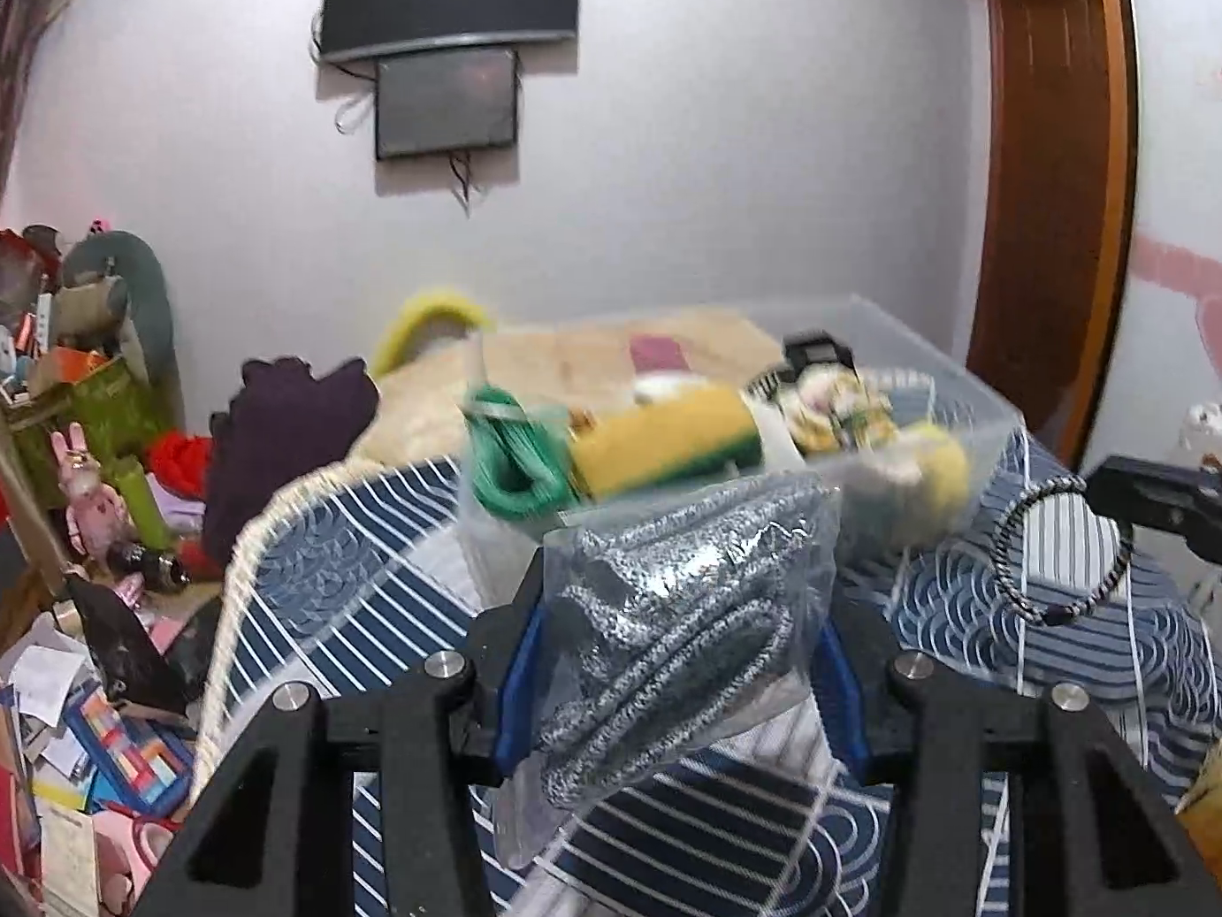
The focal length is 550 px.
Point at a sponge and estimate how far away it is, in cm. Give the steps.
Location: (688, 437)
Endpoints: (572, 460), (753, 421)
Span in pixels = √((753 - 572)² + (460 - 421)²) = 185 px
Real span ≈ 6.5 cm
Depth = focal length × real span / span in pixels = 550 × 6.5 / 185 = 19.3 cm
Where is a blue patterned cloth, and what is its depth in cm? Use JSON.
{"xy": [727, 875], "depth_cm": 13.5}
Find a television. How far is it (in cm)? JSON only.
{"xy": [492, 2], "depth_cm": 106.0}
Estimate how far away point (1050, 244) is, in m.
1.658
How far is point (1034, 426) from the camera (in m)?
1.871
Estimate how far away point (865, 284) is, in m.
1.970
